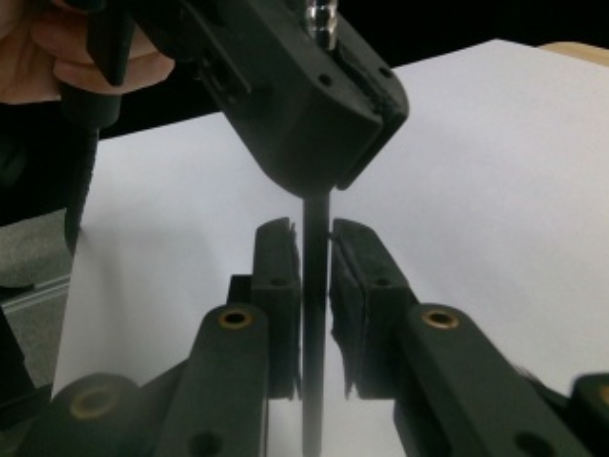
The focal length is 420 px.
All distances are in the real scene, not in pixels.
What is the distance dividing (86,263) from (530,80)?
43.0 centimetres

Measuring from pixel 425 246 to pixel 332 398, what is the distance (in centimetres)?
11.1

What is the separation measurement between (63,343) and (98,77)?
153 millimetres

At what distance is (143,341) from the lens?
0.717 feet

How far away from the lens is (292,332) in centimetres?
7.6

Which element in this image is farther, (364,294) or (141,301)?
(141,301)

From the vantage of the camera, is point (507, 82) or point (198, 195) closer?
point (198, 195)

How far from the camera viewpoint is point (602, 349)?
18.9 centimetres

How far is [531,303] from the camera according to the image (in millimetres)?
212

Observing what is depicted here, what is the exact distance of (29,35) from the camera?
150mm

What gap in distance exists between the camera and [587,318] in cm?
20.2

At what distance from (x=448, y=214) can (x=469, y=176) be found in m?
0.048

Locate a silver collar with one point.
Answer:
(320, 14)

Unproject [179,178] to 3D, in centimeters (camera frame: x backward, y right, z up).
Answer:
(-35.5, -11.0, 4.4)

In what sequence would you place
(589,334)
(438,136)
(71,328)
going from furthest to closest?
(438,136)
(71,328)
(589,334)

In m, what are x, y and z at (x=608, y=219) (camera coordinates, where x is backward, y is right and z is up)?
(-0.252, 0.176, 0.005)

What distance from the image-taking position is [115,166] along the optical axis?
39.0 centimetres

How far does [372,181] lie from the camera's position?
1.029ft
